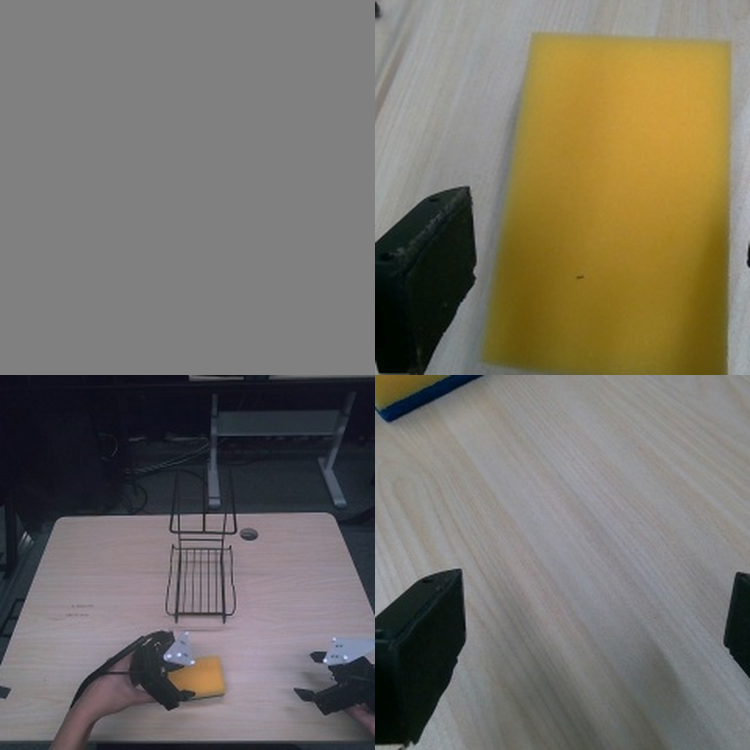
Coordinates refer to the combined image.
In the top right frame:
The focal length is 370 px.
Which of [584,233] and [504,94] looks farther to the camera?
[504,94]

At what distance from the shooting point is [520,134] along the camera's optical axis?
0.121 metres

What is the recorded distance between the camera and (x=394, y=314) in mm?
66

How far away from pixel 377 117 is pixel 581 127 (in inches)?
4.05

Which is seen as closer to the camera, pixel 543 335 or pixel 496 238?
pixel 543 335

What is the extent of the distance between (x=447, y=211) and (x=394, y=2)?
150 mm

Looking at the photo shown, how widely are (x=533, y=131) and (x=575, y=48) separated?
33mm

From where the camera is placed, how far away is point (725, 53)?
0.390ft

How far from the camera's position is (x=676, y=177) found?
0.111 m

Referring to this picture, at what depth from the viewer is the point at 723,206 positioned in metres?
0.109

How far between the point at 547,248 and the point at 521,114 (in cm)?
4.5

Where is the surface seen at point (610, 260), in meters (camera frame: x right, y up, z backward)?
(0.014, -0.021, -0.107)

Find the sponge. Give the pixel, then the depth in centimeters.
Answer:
(618, 202), 11.1 centimeters

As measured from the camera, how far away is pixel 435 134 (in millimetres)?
163

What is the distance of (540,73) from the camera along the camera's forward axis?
0.125 meters

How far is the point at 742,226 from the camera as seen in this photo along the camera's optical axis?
0.456ft

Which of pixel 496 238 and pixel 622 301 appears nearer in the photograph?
pixel 622 301

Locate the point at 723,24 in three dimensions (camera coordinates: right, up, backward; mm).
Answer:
(72, 73, -160)
